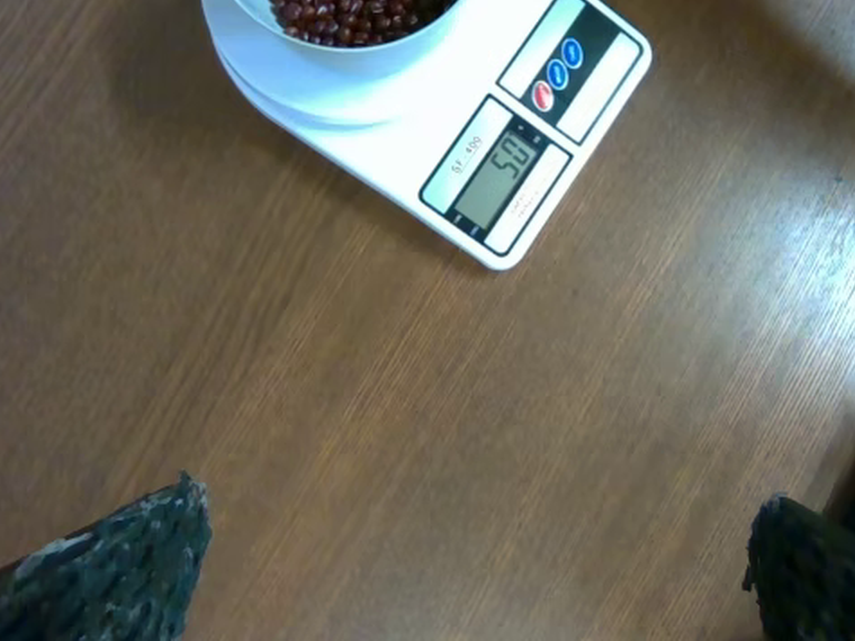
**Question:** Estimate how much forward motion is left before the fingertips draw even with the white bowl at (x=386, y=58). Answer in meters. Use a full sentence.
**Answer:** The fingertips would draw even with the white bowl at (x=386, y=58) after a forward move of 0.206 m.

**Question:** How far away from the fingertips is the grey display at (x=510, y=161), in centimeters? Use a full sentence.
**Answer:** The straight-line distance between the gripper tips and the grey display at (x=510, y=161) is 24.2 cm.

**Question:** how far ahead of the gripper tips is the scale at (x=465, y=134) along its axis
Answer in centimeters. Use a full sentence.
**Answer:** The axial distance from the jaws to the scale at (x=465, y=134) is 24.4 cm.

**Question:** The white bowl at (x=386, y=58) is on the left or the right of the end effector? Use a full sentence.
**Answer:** Compared with the jaws, the white bowl at (x=386, y=58) is off to the left.

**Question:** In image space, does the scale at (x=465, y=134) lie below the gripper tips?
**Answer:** No.

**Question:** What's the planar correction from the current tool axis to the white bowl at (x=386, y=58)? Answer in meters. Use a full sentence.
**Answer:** The in-plane displacement from the gripper axis to the white bowl at (x=386, y=58) amounts to 0.044 m to the left and 0.062 m up.

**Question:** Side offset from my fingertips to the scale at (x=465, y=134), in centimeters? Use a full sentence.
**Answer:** Lining my fingers up with the scale at (x=465, y=134) takes a sideways move of 1.2 cm to the left.

